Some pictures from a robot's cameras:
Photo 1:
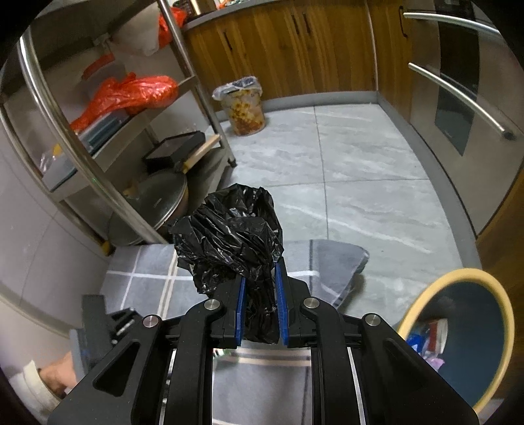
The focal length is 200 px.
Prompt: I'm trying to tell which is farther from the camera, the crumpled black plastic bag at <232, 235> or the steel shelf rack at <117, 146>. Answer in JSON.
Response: {"result": "steel shelf rack"}

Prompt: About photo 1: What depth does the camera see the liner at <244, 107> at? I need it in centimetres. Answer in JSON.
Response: {"result_cm": 96.1}

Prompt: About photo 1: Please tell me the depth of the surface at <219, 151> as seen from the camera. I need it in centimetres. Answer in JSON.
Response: {"result_cm": 83.8}

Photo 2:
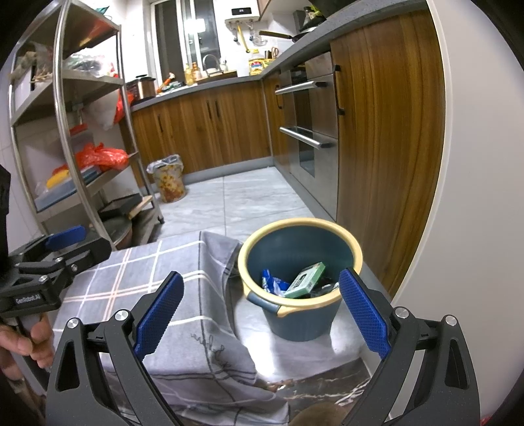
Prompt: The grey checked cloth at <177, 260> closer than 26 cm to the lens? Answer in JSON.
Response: {"result": false}

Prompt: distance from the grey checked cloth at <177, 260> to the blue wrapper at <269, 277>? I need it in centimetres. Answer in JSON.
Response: {"result_cm": 24.4}

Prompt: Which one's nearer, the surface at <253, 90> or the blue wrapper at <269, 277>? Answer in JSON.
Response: {"result": "blue wrapper at <269, 277>"}

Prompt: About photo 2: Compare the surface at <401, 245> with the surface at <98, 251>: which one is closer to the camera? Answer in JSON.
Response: {"result": "surface at <98, 251>"}

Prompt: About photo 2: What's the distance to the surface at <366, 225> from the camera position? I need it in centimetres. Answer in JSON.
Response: {"result_cm": 52.1}

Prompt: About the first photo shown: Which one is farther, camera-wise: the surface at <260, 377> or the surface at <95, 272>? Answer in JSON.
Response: {"result": "surface at <95, 272>"}

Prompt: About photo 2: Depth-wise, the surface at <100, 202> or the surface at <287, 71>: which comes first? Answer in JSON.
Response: {"result": "surface at <287, 71>"}

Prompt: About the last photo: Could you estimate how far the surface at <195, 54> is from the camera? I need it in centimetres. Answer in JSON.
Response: {"result_cm": 158.1}

